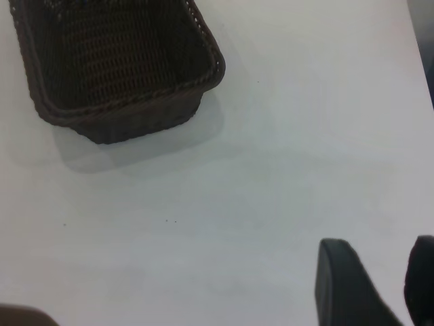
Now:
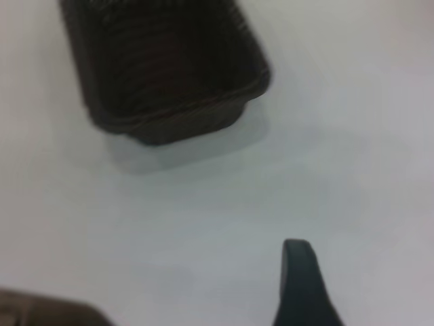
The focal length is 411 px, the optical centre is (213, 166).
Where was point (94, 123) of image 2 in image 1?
[41, 117]
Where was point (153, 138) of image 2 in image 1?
[105, 133]
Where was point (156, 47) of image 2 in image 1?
[108, 45]
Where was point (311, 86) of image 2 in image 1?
[265, 84]
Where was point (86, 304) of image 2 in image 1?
[33, 309]
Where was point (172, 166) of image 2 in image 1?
[126, 163]
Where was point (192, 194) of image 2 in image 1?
[147, 191]
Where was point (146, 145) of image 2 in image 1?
[98, 143]
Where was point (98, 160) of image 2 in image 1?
[47, 159]
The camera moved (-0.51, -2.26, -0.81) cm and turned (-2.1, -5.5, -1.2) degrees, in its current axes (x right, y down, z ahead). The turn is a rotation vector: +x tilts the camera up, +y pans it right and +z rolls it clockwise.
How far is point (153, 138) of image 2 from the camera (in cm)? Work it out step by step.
In image 1: (105, 133)
Lens distortion: small
Without the rotation = (105, 133) rotated by (2.1, 5.5, 1.2) degrees = (147, 117)
Disparity in y = 117 - 138 = -21 px
Pixels from centre = 117 - 166 = -49 px
Depth = (focal length * move down - pixels from centre * move ahead) / disparity = (411 * (-2.26) - (-49) * (-0.81)) / (-21) = (-928.86 - 39.69) / (-21) = -968.55 / (-21) = 46.1 cm
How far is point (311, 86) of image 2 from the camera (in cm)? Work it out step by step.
In image 1: (265, 84)
Lens distortion: small
Without the rotation = (265, 84) rotated by (2.1, 5.5, 1.2) degrees = (308, 68)
Disparity in y = 68 - 86 = -18 px
Pixels from centre = 68 - 166 = -98 px
Depth = (focal length * move down - pixels from centre * move ahead) / disparity = (411 * (-2.26) - (-98) * (-0.81)) / (-18) = (-928.86 - 79.38) / (-18) = -1008.24 / (-18) = 56.0 cm
